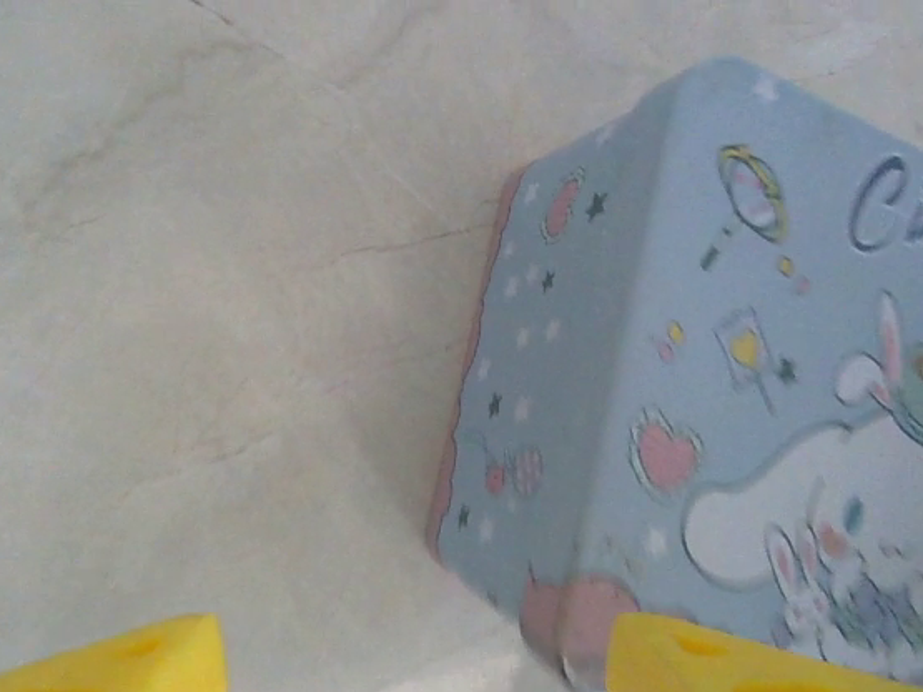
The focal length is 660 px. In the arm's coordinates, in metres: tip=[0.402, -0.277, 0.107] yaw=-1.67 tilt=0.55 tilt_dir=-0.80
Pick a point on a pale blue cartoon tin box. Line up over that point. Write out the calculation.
Pale blue cartoon tin box: at (704, 431)
Where the gripper would land: (289, 519)
Offset right in the picture ≈ 0.068 m
Offset up in the picture ≈ 0.028 m
Picture right, in the arm's axes = (cos(yaw), sin(yaw)) = (cos(-1.67), sin(-1.67)) = (-0.099, -0.995)
Picture up, in the arm's axes = (-sin(yaw), cos(yaw)) = (0.995, -0.099)
Move = offset right × picture right + offset up × picture up = 0.068 × (-0.099, -0.995) + 0.028 × (0.995, -0.099) = (0.021, -0.070) m
New position = tip + move = (0.402, -0.277) + (0.021, -0.070) = (0.423, -0.347) m
Distance to move = √(0.021² + (-0.070)²) = 0.073 m
Lined up to begin with (within 0.02 m)? 0.073 ≥ 0.02, so no
